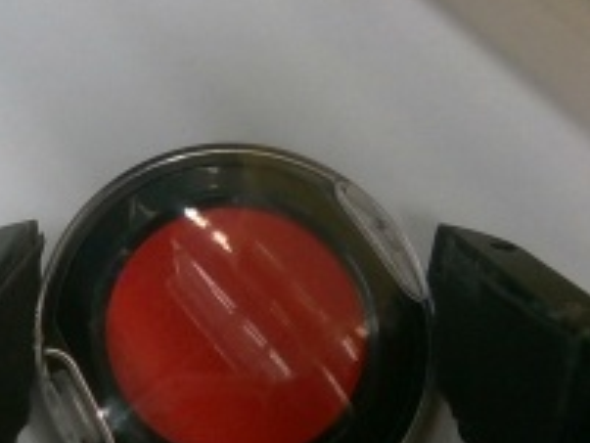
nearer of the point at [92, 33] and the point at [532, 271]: point at [532, 271]
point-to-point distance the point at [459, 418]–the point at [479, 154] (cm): 5.6
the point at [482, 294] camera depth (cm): 8.5
